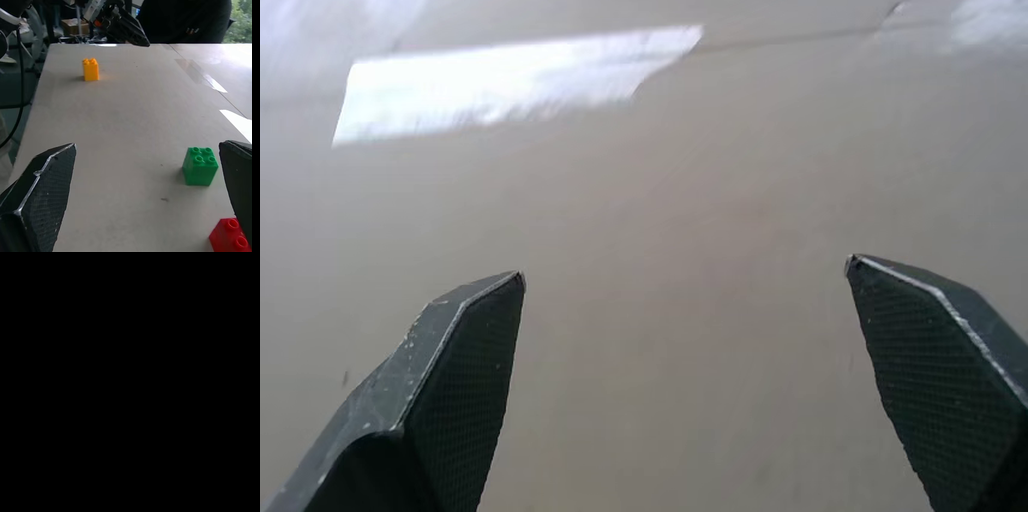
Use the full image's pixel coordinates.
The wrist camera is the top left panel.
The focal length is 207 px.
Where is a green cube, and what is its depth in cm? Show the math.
Position in the image: (200, 165)
Endpoints: (199, 185), (200, 147)
Apparent size = √((200 − 199)² + (185 − 147)²) = 38 px
True size ≈ 4.6 cm
Distance = focal length × true size / apparent size = 207 × 4.6 / 38 = 25.1 cm
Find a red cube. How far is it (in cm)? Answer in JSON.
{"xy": [230, 236], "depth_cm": 17.2}
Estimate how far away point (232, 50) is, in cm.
72.0
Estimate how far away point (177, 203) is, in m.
0.23
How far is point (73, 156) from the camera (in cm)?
9.9
